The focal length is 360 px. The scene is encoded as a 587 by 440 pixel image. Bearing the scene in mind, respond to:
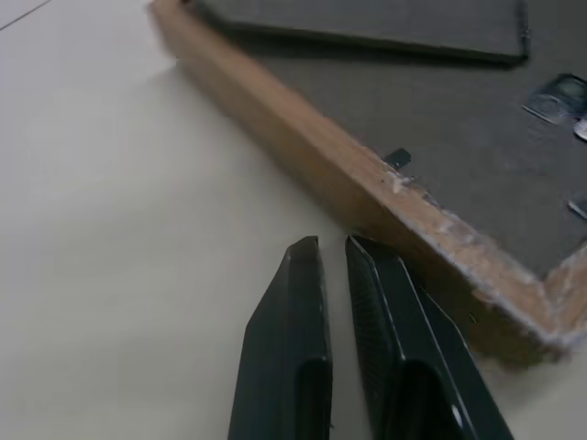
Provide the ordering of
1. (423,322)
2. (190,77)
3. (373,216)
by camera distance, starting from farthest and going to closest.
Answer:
1. (190,77)
2. (373,216)
3. (423,322)

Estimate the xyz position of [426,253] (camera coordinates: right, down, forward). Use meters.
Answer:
(0.028, 0.007, 0.076)

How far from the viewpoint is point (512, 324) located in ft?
0.223

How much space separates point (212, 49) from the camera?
0.357 feet

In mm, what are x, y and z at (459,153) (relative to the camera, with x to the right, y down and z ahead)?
(45, -18, 97)

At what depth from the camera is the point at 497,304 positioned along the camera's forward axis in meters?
0.068

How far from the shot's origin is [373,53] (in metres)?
0.115

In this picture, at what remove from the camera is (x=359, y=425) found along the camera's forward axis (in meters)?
0.077

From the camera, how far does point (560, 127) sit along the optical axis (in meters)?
0.100

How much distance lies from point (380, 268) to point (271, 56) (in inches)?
3.20

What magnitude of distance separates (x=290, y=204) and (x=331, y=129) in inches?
1.10

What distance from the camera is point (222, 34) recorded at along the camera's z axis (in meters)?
0.113

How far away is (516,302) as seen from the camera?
0.221ft

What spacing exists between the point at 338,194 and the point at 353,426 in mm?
53

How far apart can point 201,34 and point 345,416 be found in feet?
0.371

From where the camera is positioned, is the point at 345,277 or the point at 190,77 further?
the point at 190,77

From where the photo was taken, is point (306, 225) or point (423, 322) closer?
point (423, 322)

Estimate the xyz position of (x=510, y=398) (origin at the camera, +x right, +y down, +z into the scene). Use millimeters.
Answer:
(49, 40, 81)

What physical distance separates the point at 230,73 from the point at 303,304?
0.073m

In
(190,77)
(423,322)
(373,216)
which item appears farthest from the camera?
(190,77)

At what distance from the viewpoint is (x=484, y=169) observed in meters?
0.094

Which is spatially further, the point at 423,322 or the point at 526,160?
the point at 526,160

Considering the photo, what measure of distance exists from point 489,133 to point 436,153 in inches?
0.66
